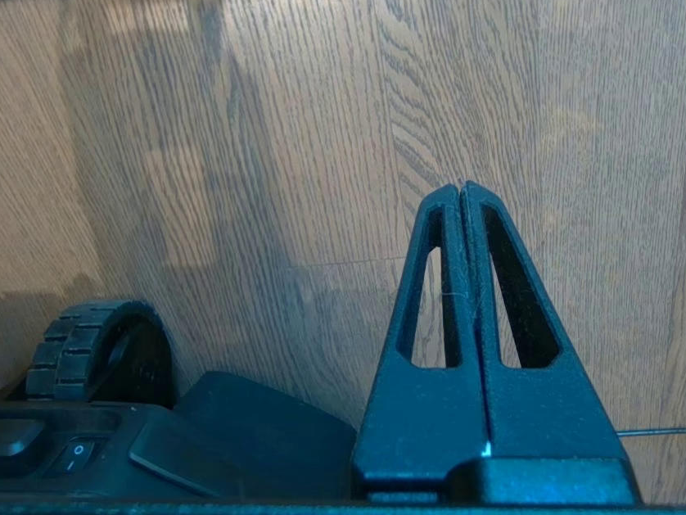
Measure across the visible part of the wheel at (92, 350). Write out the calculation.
Real size ~ 12.8 cm
Edges: (37, 347), (170, 355)
Apparent size = sqrt((170 - 37)**2 + (355 - 347)**2) = 133 px
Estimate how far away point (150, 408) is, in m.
0.379
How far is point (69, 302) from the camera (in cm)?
55.1
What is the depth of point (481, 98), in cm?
43.8
